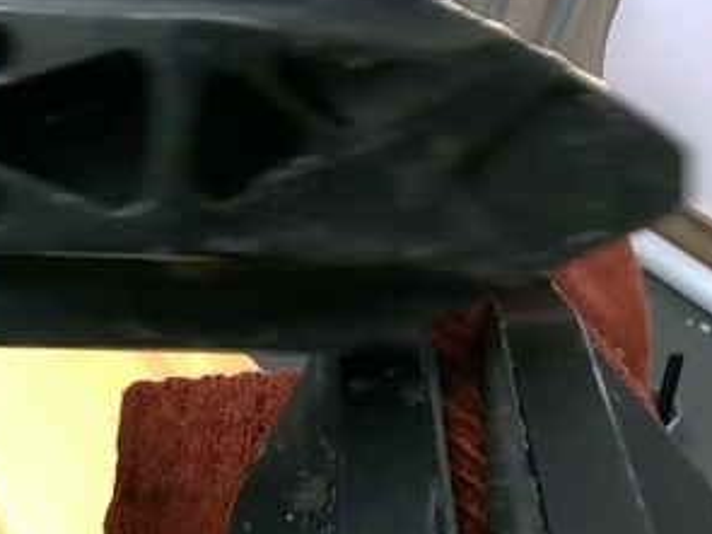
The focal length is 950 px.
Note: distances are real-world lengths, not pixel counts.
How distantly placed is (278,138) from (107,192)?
0.013 metres

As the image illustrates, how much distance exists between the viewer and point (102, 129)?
64 mm

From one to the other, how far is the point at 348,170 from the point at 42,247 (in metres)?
0.022

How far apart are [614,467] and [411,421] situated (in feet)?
0.047

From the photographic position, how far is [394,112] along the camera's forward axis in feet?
0.197

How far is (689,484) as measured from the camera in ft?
0.218

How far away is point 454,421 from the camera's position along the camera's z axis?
0.075 m

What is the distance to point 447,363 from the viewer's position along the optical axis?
78 mm

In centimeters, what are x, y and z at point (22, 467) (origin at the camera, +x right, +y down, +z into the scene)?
(-12.7, 7.6, 36.5)

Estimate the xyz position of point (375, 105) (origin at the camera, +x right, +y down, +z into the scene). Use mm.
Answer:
(1, -10, 60)

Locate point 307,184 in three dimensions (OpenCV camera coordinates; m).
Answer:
(-0.003, -0.006, 0.064)

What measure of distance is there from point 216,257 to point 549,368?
27 millimetres

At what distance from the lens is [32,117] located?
0.210 ft

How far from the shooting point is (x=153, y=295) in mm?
69

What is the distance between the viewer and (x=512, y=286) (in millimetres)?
67

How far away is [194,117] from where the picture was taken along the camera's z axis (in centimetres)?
6.3

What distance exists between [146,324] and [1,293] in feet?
0.035
